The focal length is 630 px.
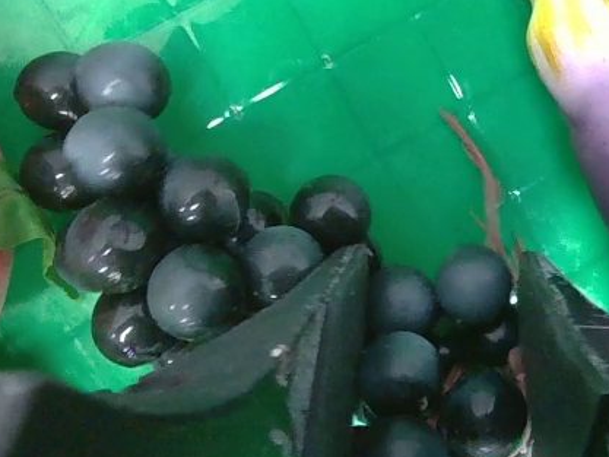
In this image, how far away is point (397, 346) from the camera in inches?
4.80

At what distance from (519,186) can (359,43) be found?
0.06 metres

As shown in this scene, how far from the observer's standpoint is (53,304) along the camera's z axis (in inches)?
6.80

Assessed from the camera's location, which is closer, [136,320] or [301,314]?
[301,314]

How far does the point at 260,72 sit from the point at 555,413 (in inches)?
4.26

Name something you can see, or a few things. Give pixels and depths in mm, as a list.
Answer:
- dark berries [192, 253]: 125 mm

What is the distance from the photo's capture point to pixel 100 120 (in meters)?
0.13

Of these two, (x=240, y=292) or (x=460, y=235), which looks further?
(x=460, y=235)

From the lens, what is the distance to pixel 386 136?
160 millimetres

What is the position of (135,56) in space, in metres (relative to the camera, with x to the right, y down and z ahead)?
(-0.033, -0.035, 0.134)

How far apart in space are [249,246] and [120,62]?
0.04 metres

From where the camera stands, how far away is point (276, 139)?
0.16 m

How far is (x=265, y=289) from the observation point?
12.4cm

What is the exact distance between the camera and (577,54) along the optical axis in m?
0.13

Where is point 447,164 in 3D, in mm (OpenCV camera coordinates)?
(37, -17, 160)

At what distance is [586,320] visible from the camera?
9.3 cm

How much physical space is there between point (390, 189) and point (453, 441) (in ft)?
0.22

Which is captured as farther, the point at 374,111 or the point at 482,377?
the point at 374,111
